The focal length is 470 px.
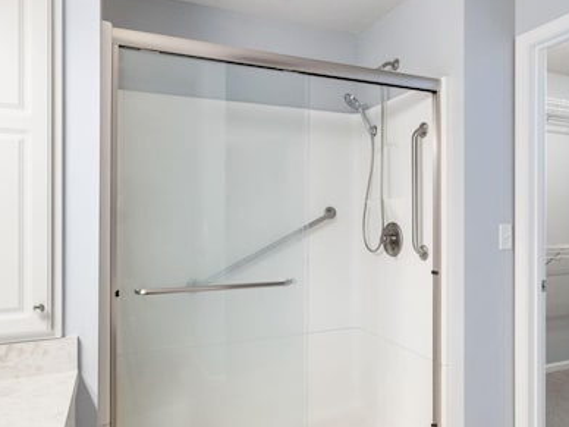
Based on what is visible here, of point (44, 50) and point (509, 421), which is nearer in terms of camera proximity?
point (44, 50)

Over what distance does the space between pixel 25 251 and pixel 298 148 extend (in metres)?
1.11

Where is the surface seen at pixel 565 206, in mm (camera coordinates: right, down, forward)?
(2324, -61, 3721)

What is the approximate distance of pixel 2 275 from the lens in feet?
4.78

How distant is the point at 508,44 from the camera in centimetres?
215

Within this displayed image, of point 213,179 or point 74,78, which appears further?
point 213,179

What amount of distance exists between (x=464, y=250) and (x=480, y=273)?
0.14 m

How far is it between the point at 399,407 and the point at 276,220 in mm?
1235

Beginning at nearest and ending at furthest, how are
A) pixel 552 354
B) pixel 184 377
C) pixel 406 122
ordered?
pixel 184 377, pixel 406 122, pixel 552 354

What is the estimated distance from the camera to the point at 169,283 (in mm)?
1864

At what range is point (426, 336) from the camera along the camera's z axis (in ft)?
7.37

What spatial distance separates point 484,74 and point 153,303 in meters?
1.73

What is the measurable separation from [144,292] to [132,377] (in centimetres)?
31

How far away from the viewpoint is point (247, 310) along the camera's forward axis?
6.55 ft

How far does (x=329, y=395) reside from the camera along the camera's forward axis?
2.50 metres

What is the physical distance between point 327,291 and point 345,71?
1.23 metres

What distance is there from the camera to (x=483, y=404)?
6.75 ft

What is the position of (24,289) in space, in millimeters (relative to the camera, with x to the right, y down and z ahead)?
(-768, 229, 1473)

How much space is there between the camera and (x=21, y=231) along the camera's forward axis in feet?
4.85

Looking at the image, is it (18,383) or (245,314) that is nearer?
(18,383)

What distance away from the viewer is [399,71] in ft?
8.43

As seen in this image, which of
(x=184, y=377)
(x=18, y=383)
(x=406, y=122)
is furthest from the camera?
(x=406, y=122)

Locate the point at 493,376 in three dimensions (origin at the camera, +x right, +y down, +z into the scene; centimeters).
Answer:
(97, 75, 208)
